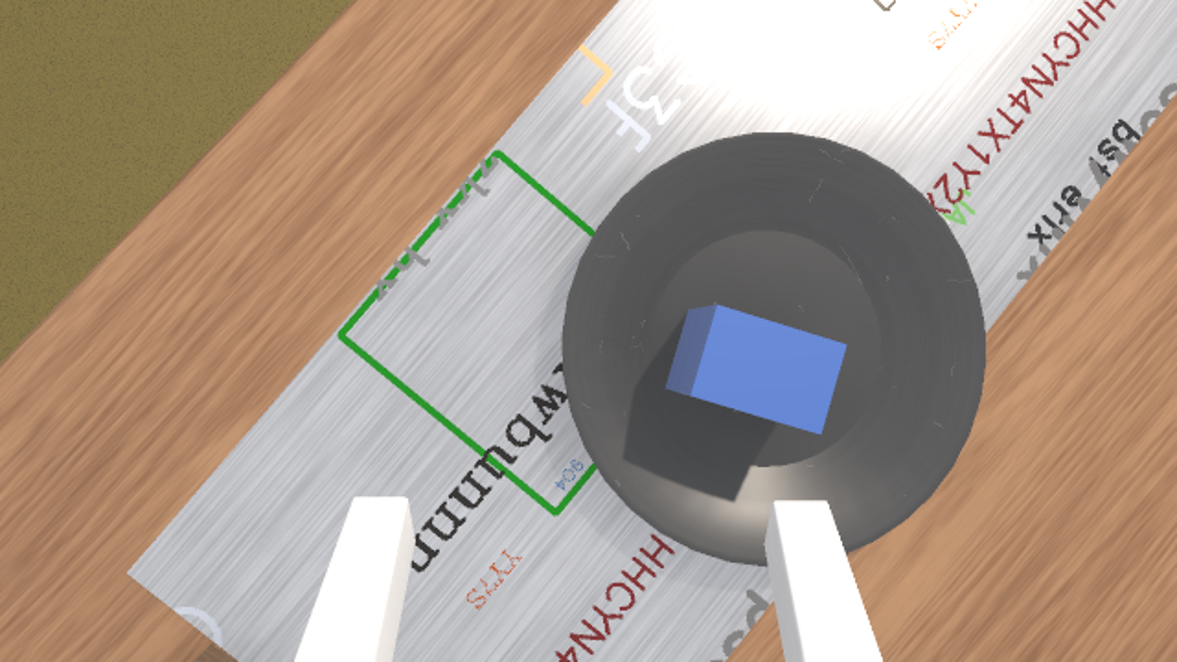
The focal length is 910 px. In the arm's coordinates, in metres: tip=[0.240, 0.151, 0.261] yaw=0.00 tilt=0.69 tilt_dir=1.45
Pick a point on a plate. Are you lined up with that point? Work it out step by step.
Plate: at (799, 269)
Spot straight below the gripper: (532, 403)
Offset right in the image ≈ 0.121 m
Offset up in the image ≈ 0.061 m
Image right, in the arm's axes = (cos(yaw), sin(yaw)) = (cos(0.00), sin(0.00)) = (1.000, 0.000)
Image up, in the arm's axes = (-sin(yaw), cos(yaw)) = (0.000, 1.000)
Move = offset right × image right + offset up × image up = 0.121 × (1.000, 0.000) + 0.061 × (0.000, 1.000) = (0.121, 0.061) m
Target = tip + move = (0.240, 0.151) + (0.121, 0.061) = (0.361, 0.212) m
Length of the move = √(0.121² + 0.061²) = 0.136 m
Lined up (within 0.02 m)? 0.136 ≥ 0.02, so no
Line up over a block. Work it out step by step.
Block: at (756, 366)
Spot straight below the gripper: (532, 403)
Offset right in the image ≈ 0.085 m
Offset up in the image ≈ 0.018 m
Image right, in the arm's axes = (cos(yaw), sin(yaw)) = (cos(0.00), sin(0.00)) = (1.000, 0.000)
Image up, in the arm's axes = (-sin(yaw), cos(yaw)) = (0.000, 1.000)
Move = offset right × image right + offset up × image up = 0.085 × (1.000, 0.000) + 0.018 × (0.000, 1.000) = (0.085, 0.018) m
Target = tip + move = (0.240, 0.151) + (0.085, 0.018) = (0.325, 0.169) m
Length of the move = √(0.085² + 0.018²) = 0.087 m
Lined up before moving (within 0.02 m)? 0.087 ≥ 0.02, so no
